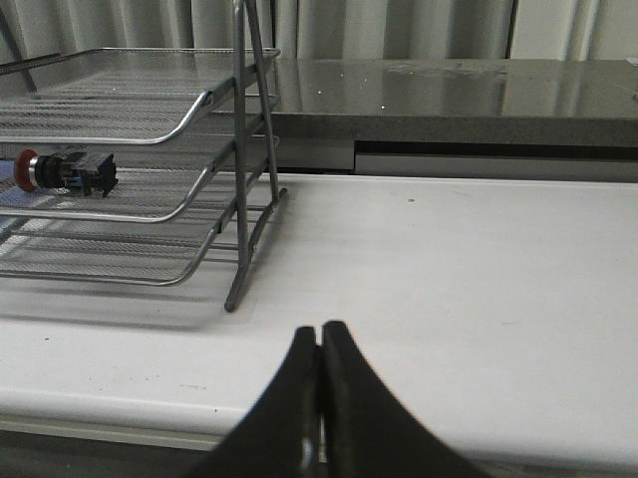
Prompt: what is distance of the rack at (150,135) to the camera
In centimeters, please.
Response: 38.4 centimeters

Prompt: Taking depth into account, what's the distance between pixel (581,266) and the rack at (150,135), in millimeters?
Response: 439 millimeters

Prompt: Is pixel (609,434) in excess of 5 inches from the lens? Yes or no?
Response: yes

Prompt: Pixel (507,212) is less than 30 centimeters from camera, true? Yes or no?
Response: no

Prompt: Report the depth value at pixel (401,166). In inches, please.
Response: 29.4 inches

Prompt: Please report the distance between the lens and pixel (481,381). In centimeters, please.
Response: 36.8 centimeters

